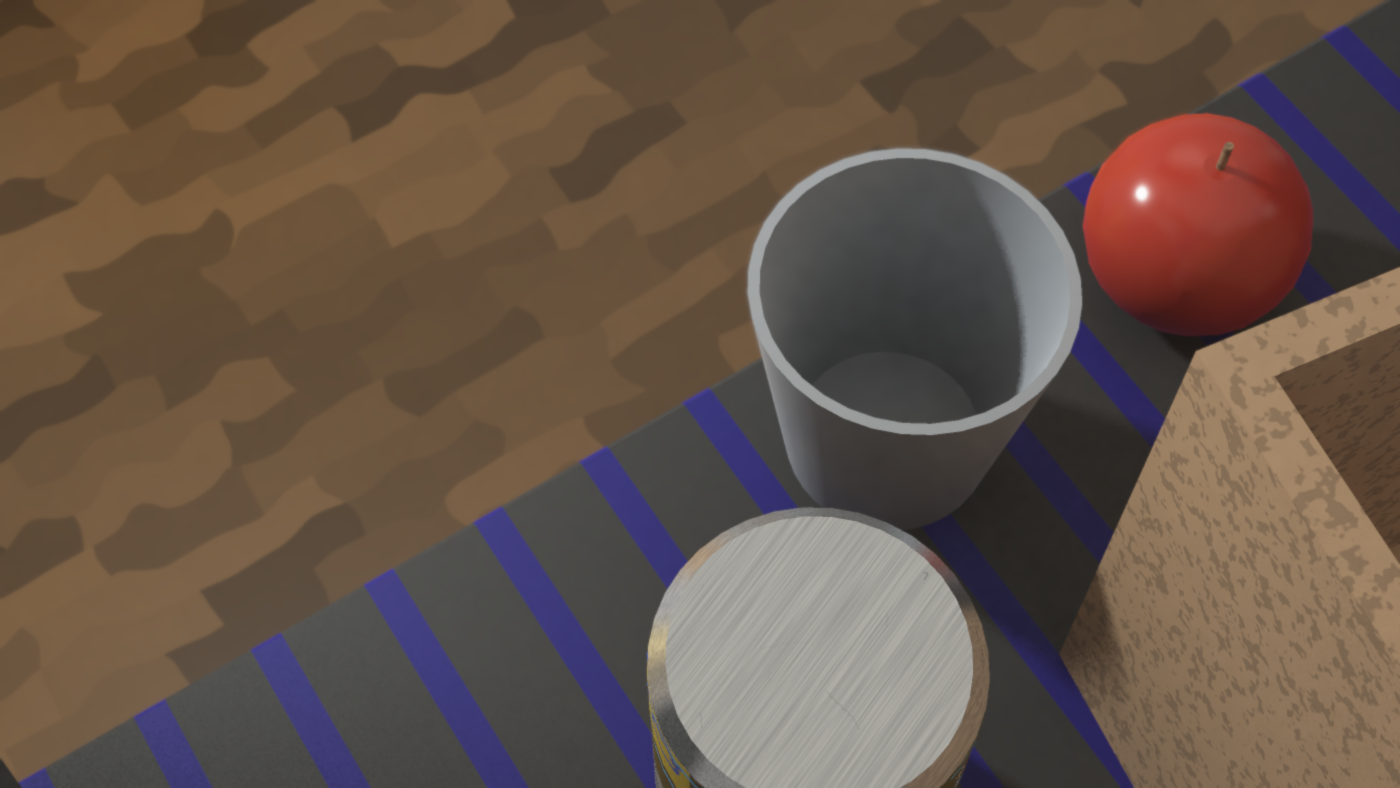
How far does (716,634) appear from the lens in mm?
421

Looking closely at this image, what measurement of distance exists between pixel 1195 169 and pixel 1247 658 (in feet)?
0.562

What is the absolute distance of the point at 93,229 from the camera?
1.645 m

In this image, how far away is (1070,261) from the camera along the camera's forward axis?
494 millimetres

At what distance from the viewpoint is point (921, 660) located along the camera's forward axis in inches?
16.46

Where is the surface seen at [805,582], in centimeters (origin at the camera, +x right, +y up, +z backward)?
(2.3, -4.1, -42.7)

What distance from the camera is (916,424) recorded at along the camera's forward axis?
47.3 cm

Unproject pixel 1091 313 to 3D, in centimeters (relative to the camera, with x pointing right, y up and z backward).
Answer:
(11.7, 2.4, -58.5)

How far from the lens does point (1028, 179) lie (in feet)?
5.463

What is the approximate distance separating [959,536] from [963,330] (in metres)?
0.058

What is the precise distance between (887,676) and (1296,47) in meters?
1.449

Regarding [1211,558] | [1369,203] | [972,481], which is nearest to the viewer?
[1211,558]

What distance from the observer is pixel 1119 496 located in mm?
557

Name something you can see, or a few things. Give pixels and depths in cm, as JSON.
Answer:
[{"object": "cup", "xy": [908, 326], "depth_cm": 56.4}]

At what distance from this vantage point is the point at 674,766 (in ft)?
1.380

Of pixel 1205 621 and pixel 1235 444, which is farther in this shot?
pixel 1205 621

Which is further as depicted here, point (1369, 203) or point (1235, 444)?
point (1369, 203)

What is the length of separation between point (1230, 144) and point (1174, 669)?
154mm
